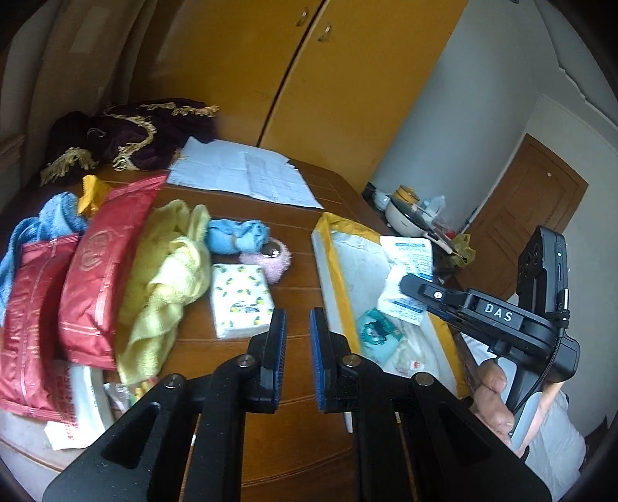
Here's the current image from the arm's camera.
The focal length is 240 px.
[request] After a vertical flip of this frame, where would the bag seen at (410, 263) appear: right or left?
[reply] Right.
[request] If the yellow towel seen at (170, 270) must leave the photo by the nearest side, which way does it travel, right or left?
[reply] Left.
